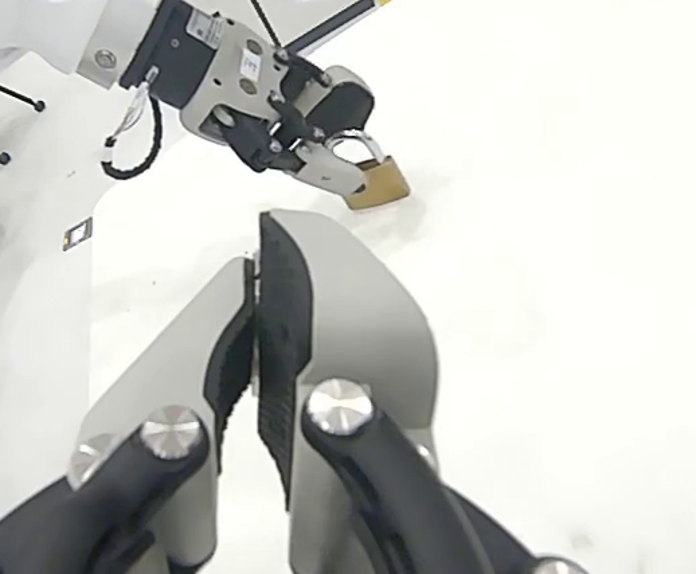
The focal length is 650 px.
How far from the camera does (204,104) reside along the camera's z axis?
34.5 cm

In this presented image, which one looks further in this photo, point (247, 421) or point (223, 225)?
point (223, 225)

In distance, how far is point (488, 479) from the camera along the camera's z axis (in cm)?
30.0

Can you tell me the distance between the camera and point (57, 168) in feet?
7.999

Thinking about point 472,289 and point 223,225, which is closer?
point 472,289

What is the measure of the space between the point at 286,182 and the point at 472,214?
17.1 centimetres

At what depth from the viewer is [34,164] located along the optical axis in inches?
100.68

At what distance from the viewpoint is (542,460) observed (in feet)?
0.973

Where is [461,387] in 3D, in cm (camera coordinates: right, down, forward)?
(5.7, 4.8, 33.6)

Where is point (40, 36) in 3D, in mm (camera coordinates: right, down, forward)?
(-153, -129, 300)

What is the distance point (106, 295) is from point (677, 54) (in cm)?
44.9

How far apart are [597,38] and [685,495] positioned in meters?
0.316

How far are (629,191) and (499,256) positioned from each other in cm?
7.3

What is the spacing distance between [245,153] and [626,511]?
251 millimetres

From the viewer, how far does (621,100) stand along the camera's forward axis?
1.354ft

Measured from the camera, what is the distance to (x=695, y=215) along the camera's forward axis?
0.340 m

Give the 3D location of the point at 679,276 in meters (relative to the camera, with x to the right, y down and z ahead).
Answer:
(0.152, -0.006, 0.325)

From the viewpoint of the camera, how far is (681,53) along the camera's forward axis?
1.359ft

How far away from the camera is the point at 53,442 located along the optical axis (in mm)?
1488

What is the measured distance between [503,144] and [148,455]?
1.285 feet

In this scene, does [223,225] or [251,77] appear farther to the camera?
[223,225]
